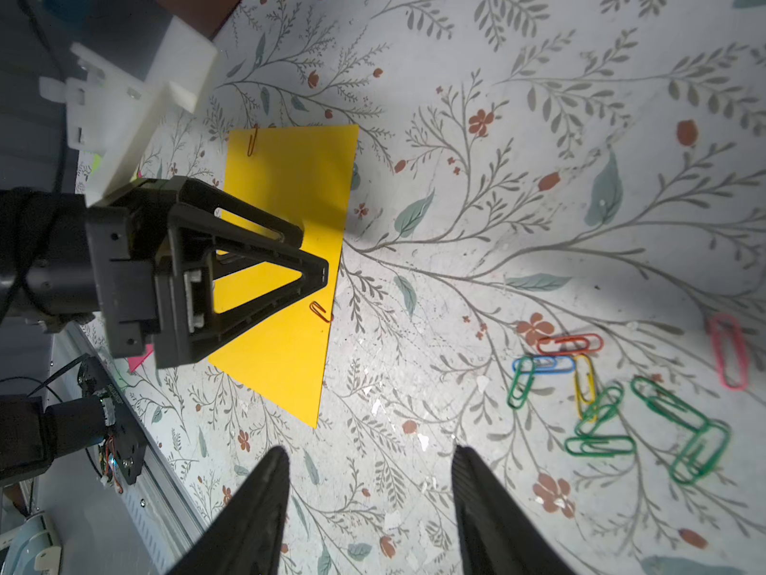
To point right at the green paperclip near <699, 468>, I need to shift 13.1 cm right and 3.3 cm down.
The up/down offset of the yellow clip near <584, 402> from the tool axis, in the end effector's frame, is 2.6 cm down.
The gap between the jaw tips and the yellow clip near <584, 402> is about 11.2 cm.
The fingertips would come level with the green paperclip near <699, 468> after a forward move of 2.3 cm.
